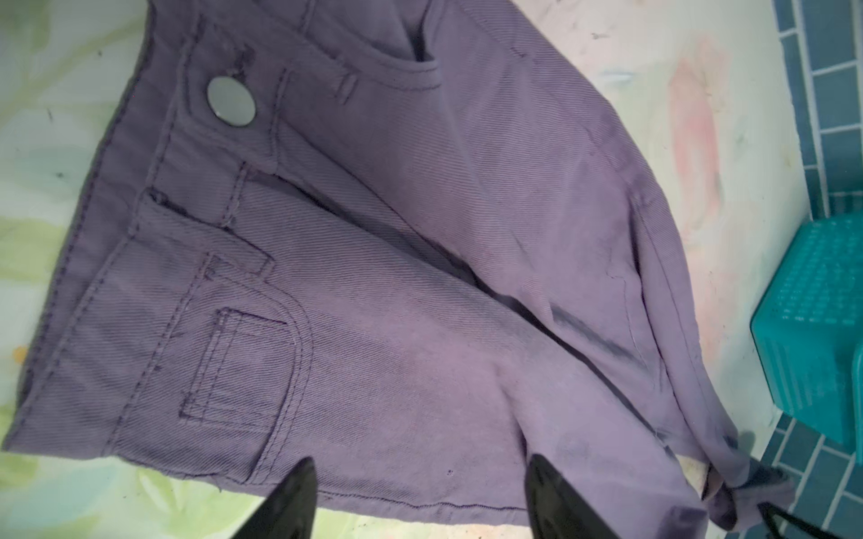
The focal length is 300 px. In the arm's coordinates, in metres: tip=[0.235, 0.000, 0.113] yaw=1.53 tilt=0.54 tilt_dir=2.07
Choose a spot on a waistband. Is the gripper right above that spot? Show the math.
Waistband: at (140, 223)
Spot straight below the gripper: (340, 346)
Gap right in the picture ≈ -0.084 m
Gap up in the picture ≈ 0.070 m
Picture right, in the arm's axes = (cos(yaw), sin(yaw)) = (cos(1.53), sin(1.53)) = (0.041, 0.999)
Picture up, in the arm's axes = (-sin(yaw), cos(yaw)) = (-0.999, 0.041)
Move = gap right × picture right + gap up × picture up = -0.084 × (0.041, 0.999) + 0.070 × (-0.999, 0.041) = (-0.073, -0.081) m
Goal = tip + move = (0.235, 0.000) + (-0.073, -0.081) = (0.162, -0.081) m
Length of the move = √((-0.073)² + (-0.081)²) = 0.109 m
Lined up (within 0.02 m)? 0.109 ≥ 0.02, so no
